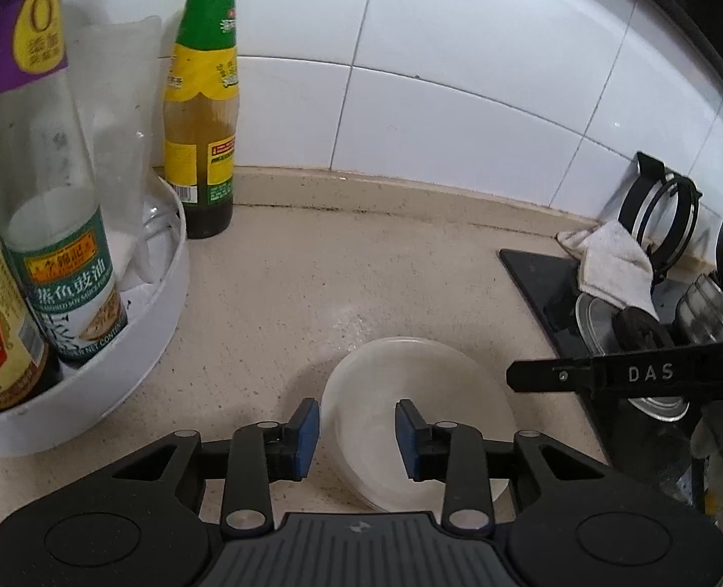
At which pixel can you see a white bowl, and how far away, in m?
(441, 383), 0.219 m

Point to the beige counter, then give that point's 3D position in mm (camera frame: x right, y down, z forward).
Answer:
[360,272], at (-1, -20, 358)

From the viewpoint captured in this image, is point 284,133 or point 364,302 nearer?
point 364,302

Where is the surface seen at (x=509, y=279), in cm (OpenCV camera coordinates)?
(16.9, -1.8, 41.0)

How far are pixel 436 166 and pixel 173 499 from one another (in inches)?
17.31

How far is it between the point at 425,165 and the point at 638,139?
36.3cm

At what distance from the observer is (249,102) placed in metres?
0.338

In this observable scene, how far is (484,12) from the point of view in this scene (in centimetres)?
30.1

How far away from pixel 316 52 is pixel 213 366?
0.302 metres

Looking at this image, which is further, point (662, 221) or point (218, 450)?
point (662, 221)

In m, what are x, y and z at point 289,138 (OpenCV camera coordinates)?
(-0.076, -0.166, 0.376)

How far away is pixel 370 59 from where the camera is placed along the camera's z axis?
1.082ft

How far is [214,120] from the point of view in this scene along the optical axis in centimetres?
27.1

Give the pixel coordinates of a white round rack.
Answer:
[173, 292]

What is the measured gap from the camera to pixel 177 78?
235 mm

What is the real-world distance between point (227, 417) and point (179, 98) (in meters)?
0.244

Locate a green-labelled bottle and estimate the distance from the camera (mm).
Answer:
(201, 130), 270 mm

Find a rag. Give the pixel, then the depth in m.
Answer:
(611, 262), 0.457 m

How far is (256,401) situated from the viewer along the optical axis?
23.8 centimetres

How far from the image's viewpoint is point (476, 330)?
13.24 inches

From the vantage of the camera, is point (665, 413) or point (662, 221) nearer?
point (665, 413)

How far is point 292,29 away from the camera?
0.960 ft
